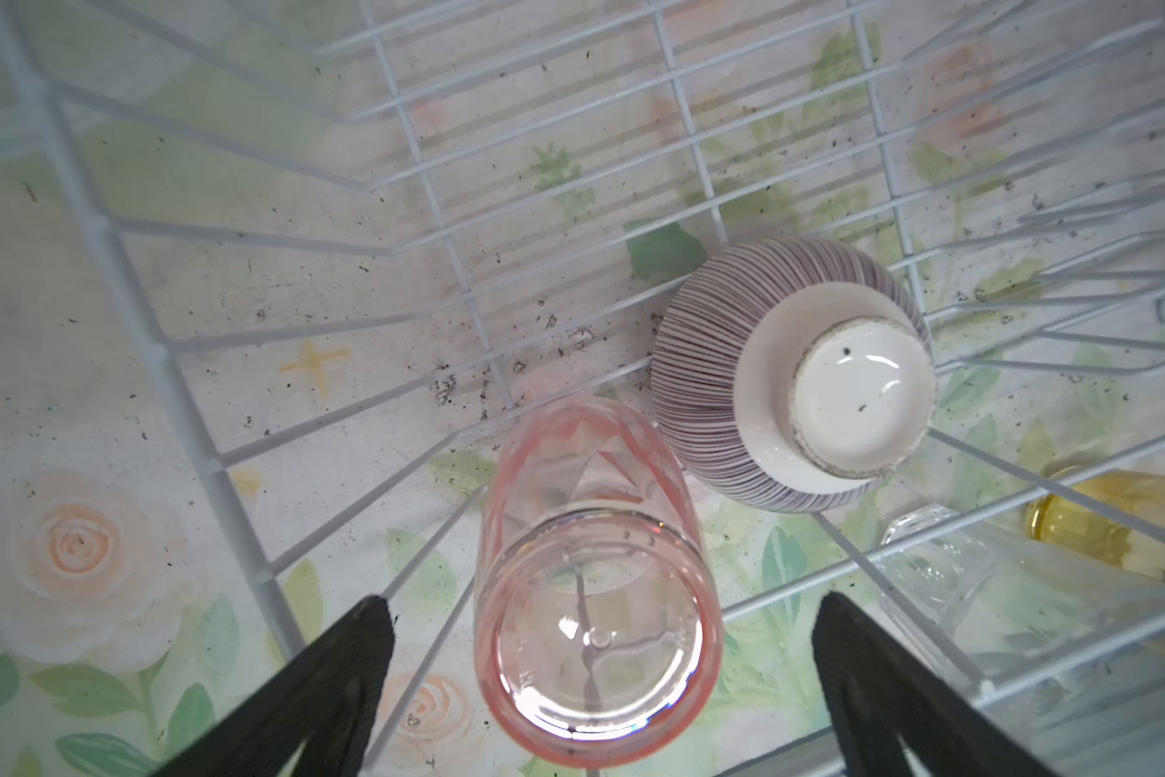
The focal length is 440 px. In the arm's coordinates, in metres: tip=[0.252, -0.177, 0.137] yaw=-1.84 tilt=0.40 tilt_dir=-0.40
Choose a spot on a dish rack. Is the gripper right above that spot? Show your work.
Dish rack: at (1085, 168)
Spot straight below the gripper: (598, 592)
Error right in the image ≈ 0.255 m
Error up in the image ≈ 0.139 m
Image right, in the arm's axes = (cos(yaw), sin(yaw)) = (cos(-1.84), sin(-1.84)) = (-0.266, -0.964)
Image up, in the arm's axes = (-sin(yaw), cos(yaw)) = (0.964, -0.266)
Move = error right × image right + error up × image up = 0.255 × (-0.266, -0.964) + 0.139 × (0.964, -0.266) = (0.066, -0.283) m
Target = tip + move = (0.252, -0.177) + (0.066, -0.283) = (0.318, -0.460) m
Distance to move = √(0.066² + (-0.283)²) = 0.291 m
Lined up (within 0.02 m)? 0.291 ≥ 0.02, so no
